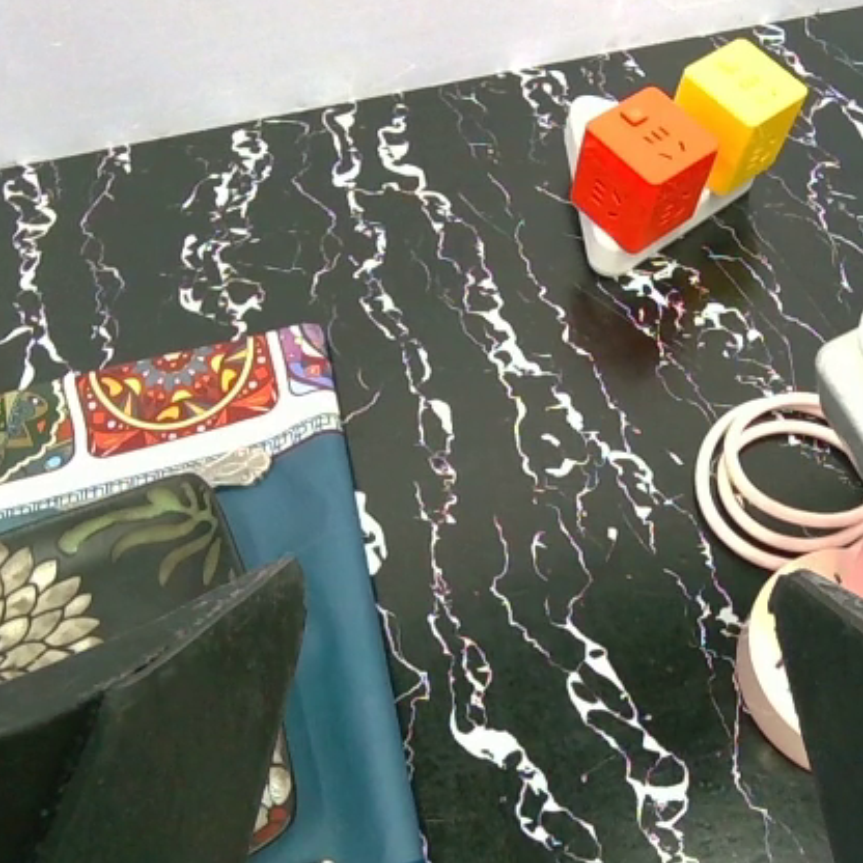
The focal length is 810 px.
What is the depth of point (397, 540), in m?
0.41
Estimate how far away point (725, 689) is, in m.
0.37
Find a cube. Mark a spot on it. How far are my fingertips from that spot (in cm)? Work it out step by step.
Where the fingertips would meet: pixel (544, 581), depth: about 14.9 cm
Cube: pixel (646, 156), depth: about 45.1 cm
Forward = object depth - fingertip depth = 45.1 - 14.9 = 30.2 cm
Right of the fingertips: about 5.3 cm
Down from the fingertips: about -19.8 cm
Distance = sqrt(forward^2 + right^2 + down^2) = sqrt(30.2^2 + 5.3^2 + (-19.8)^2) = 36.5 cm
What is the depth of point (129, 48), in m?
0.57
